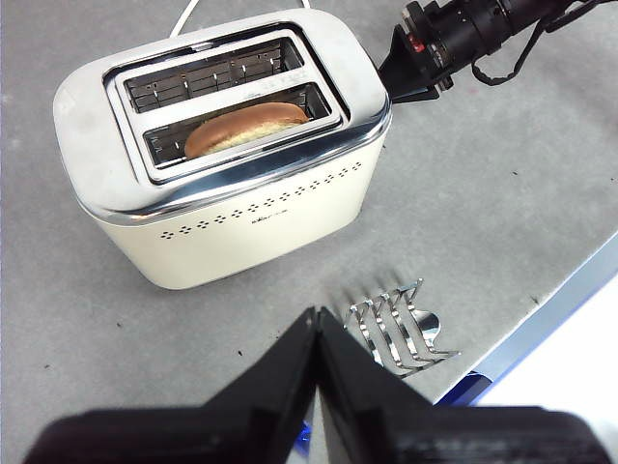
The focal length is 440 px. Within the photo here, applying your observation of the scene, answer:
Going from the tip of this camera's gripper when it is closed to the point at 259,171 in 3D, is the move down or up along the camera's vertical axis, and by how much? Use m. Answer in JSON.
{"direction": "up", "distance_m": 0.073}

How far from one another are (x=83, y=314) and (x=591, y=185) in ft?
1.964

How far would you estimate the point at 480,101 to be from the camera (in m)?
0.588

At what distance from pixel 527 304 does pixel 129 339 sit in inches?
16.38

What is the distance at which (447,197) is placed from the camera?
52.5 cm

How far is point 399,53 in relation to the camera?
46.7 centimetres

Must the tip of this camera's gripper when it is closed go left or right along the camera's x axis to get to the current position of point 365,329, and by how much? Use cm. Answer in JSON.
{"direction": "right", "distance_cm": 5.0}

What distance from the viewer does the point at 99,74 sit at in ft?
1.110

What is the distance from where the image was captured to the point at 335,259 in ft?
1.589

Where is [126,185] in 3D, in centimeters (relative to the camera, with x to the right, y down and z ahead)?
(-13.0, -3.2, 30.1)

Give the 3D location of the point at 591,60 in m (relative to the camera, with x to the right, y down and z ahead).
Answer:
(0.396, -0.248, 0.632)

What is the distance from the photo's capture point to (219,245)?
37.6 cm

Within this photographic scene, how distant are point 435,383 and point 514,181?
10.49 inches

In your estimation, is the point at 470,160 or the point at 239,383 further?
the point at 470,160

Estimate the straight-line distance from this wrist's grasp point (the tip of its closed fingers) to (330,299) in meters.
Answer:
0.345

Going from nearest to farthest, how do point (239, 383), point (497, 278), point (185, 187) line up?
1. point (239, 383)
2. point (185, 187)
3. point (497, 278)

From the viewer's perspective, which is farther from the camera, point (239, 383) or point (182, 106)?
point (182, 106)

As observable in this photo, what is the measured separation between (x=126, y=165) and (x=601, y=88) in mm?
628

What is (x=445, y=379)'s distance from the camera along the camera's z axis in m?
0.440

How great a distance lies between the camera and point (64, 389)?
1.355ft

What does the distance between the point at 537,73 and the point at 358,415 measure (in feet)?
2.205

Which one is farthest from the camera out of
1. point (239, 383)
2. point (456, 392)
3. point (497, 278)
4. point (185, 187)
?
point (497, 278)

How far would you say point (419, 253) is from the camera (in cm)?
49.4

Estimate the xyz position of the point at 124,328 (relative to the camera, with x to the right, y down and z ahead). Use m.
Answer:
(-0.192, 0.095, 0.440)

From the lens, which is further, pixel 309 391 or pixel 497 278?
pixel 497 278

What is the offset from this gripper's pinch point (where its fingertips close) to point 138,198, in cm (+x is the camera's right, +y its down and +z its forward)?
(-12.2, -5.3, 17.6)

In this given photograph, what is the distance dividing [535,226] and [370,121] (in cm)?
29.0
